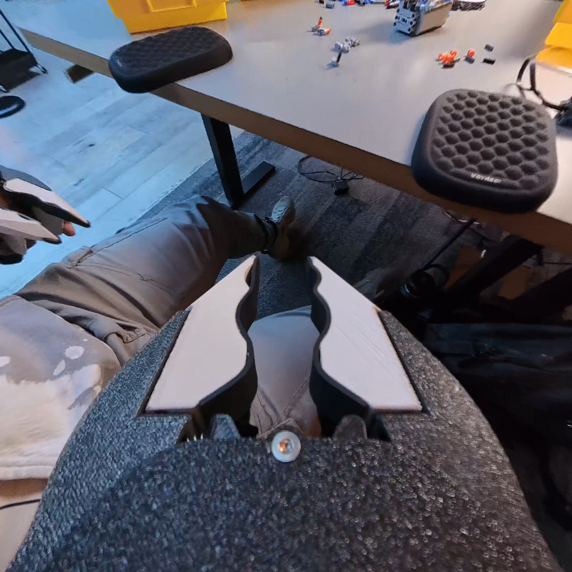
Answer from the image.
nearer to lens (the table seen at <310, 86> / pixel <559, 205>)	Pixel <559, 205>
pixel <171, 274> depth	39 centimetres
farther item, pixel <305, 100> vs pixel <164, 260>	Pixel <164, 260>
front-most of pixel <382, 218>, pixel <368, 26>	Pixel <368, 26>
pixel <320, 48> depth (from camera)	41 centimetres
